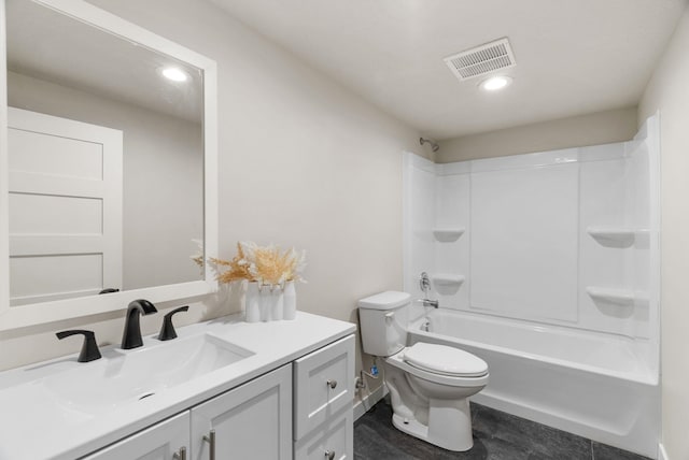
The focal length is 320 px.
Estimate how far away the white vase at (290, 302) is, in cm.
144.8
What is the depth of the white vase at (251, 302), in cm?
139.6
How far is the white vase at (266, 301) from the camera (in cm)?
141.8
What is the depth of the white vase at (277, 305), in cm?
142.5
